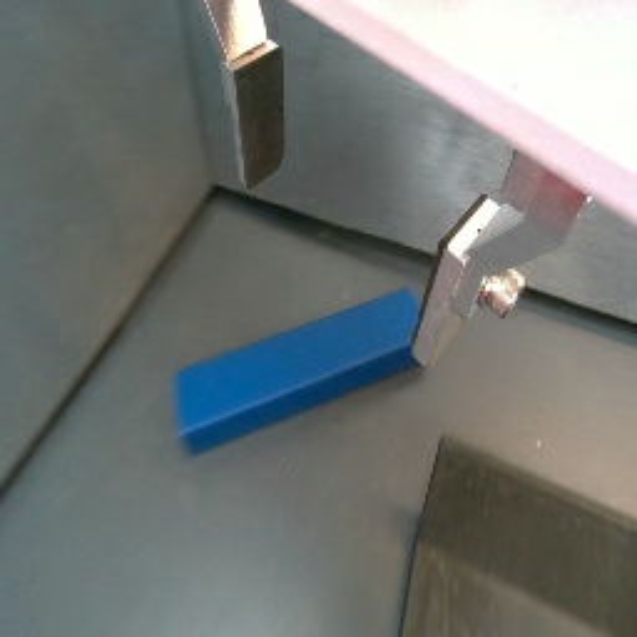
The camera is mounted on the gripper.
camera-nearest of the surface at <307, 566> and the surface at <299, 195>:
surface at <307, 566>
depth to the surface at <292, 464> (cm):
21
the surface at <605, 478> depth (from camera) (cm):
21
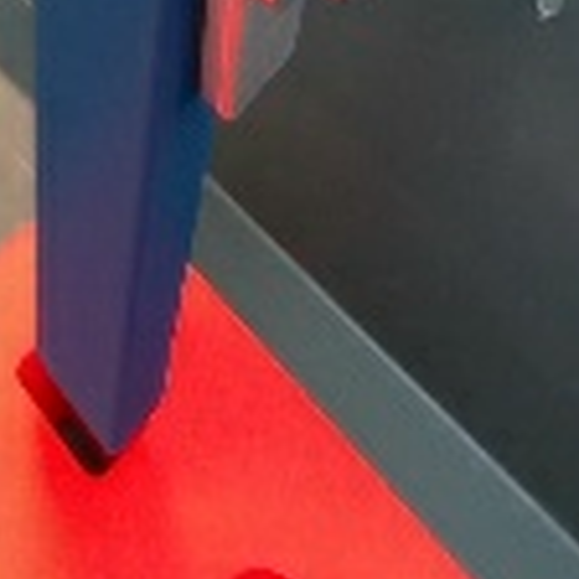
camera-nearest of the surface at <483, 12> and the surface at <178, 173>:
surface at <178, 173>
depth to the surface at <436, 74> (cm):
28
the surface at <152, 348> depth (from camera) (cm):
20
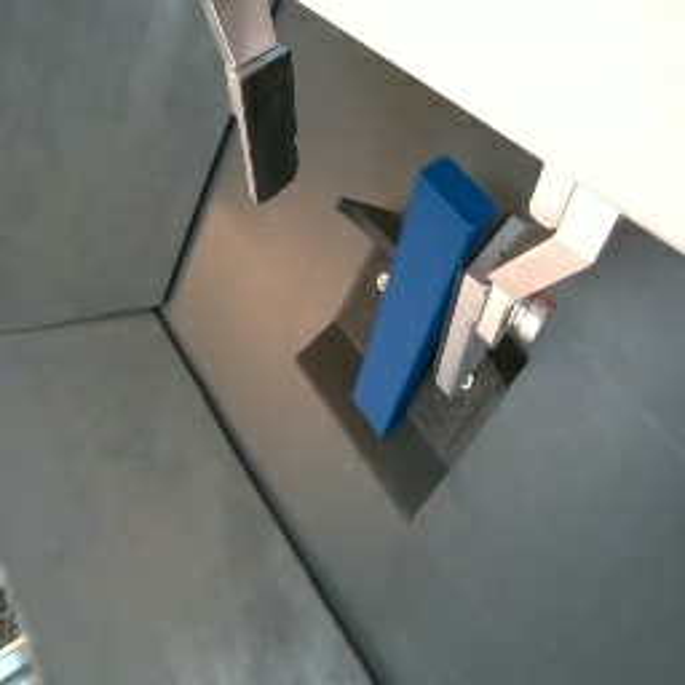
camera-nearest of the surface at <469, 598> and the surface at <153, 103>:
surface at <469, 598>
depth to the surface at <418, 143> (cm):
29
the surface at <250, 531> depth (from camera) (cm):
38
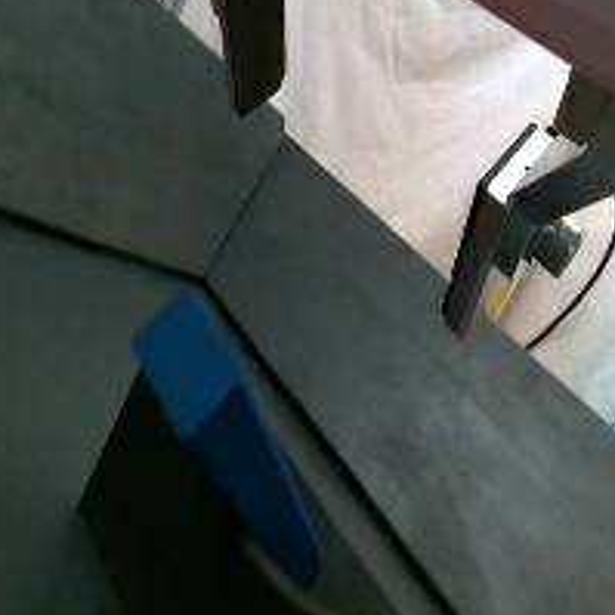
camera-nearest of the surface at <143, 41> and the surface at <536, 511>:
surface at <536, 511>
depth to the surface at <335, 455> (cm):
41
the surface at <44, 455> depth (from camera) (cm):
23
